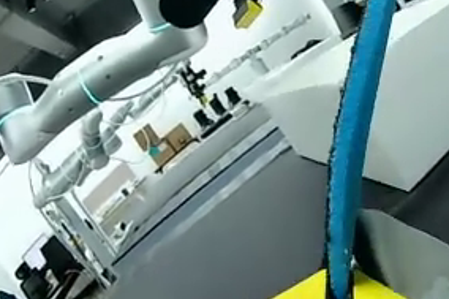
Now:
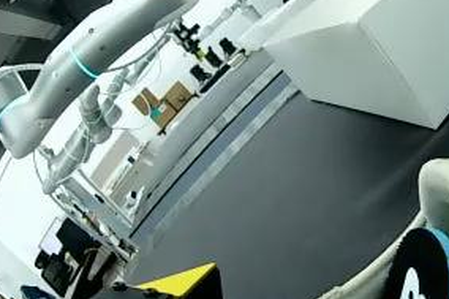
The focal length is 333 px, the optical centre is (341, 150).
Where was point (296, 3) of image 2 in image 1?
[300, 61]
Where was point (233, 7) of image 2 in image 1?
[242, 57]
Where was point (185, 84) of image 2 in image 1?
[187, 127]
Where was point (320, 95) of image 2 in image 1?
[307, 152]
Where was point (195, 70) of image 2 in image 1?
[198, 114]
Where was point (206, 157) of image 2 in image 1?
[195, 200]
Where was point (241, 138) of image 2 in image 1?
[230, 186]
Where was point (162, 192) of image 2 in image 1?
[149, 227]
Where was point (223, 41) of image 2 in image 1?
[229, 90]
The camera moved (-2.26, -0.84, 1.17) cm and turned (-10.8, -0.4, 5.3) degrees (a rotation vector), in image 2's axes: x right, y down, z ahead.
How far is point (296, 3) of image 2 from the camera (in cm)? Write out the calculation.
Same point in image 1: (300, 61)
Lens distortion: too large to triangulate
Estimated depth ≈ 124.4 cm
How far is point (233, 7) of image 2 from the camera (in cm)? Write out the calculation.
Same point in image 1: (242, 57)
Lens distortion: too large to triangulate
Estimated depth ≈ 338.4 cm
